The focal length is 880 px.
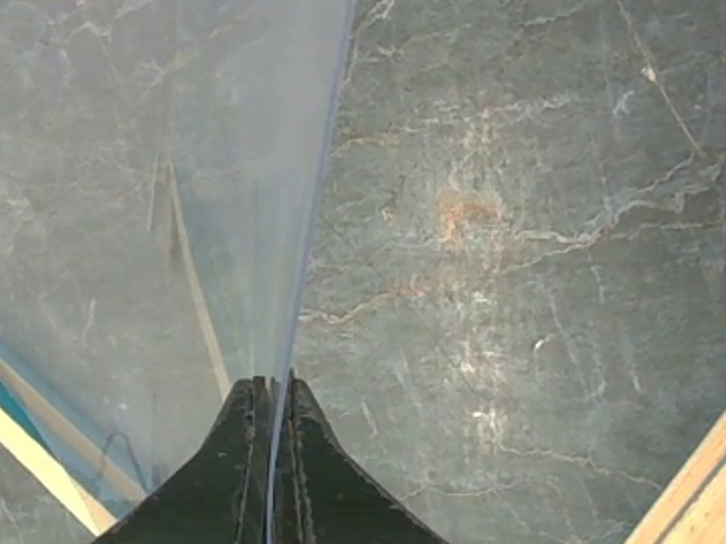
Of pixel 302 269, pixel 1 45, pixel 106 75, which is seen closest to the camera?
pixel 302 269

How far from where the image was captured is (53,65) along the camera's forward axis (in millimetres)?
287

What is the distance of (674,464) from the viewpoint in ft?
0.688

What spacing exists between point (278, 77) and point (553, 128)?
0.078m

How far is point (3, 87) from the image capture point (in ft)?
0.993

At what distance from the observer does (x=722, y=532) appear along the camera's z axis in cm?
20.5

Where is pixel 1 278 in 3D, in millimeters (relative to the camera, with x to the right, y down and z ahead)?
(-141, 2, 329)

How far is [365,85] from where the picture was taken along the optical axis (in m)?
0.229

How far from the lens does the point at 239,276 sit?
0.866 ft

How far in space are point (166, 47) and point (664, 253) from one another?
15.2 centimetres

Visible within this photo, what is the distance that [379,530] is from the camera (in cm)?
8.2

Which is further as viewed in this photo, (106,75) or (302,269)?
(106,75)

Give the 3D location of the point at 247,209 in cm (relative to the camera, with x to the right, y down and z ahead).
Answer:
(-3.5, -1.8, 25.7)

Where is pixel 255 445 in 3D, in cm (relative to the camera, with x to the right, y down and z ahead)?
(-1.3, 2.2, 10.7)

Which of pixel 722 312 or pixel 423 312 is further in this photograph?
pixel 423 312

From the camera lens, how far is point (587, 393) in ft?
0.712

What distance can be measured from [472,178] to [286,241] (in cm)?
6.0

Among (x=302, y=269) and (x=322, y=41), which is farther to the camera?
(x=302, y=269)

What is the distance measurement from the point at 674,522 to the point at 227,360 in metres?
0.136

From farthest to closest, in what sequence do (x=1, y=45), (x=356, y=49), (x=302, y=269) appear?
1. (x=1, y=45)
2. (x=302, y=269)
3. (x=356, y=49)

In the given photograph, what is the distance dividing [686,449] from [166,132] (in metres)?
0.170

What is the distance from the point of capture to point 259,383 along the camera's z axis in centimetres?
13.6
